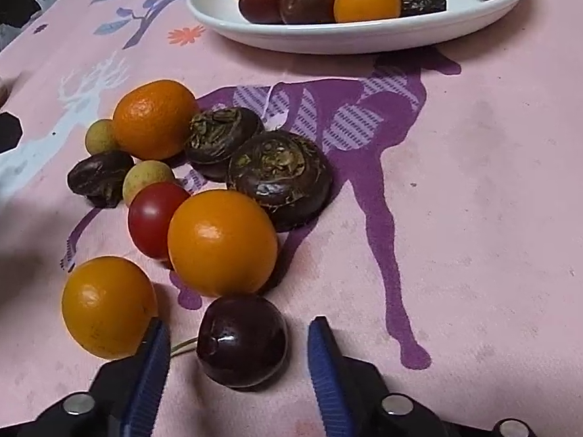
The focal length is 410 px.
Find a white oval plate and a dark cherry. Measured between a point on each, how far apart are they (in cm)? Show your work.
White oval plate: at (369, 39), depth ≈ 17.2 cm
Dark cherry: at (242, 341), depth ≈ 11.1 cm
Gap in the image plane ≈ 13.7 cm
Depth gap = 17.2 - 11.1 = 6.1 cm
Total distance = √(gap in the image plane² + depth gap²) = √(13.7² + 6.1²) = 15.0 cm
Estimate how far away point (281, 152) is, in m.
0.154
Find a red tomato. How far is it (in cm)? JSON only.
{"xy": [159, 216], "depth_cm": 15.2}
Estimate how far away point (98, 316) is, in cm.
12.5
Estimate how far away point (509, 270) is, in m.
0.113
